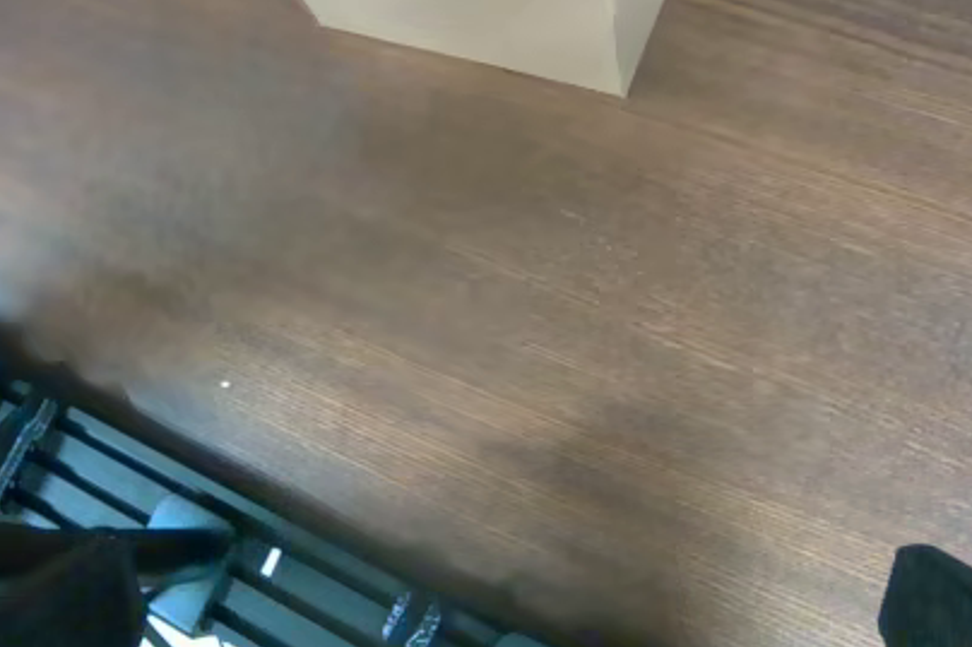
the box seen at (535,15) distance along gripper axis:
323 millimeters
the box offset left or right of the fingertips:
7 millimeters to the right
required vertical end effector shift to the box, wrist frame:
36 millimeters up
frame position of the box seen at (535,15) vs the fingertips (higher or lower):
higher
